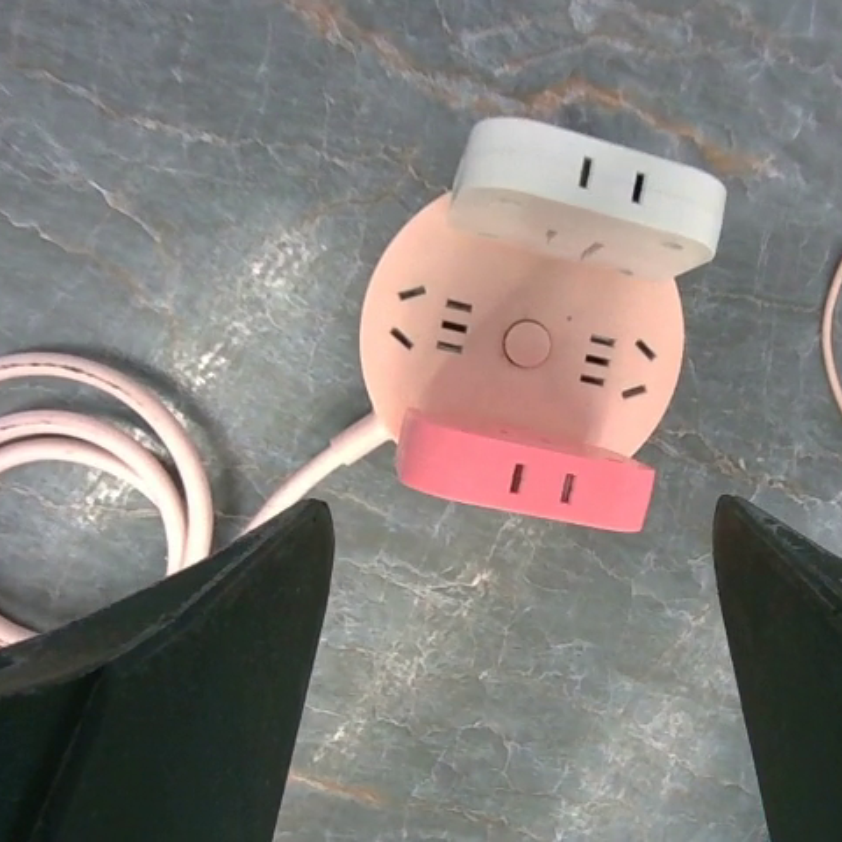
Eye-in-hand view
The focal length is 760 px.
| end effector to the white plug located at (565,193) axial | 6.4 cm. |
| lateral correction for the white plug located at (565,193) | Right. |
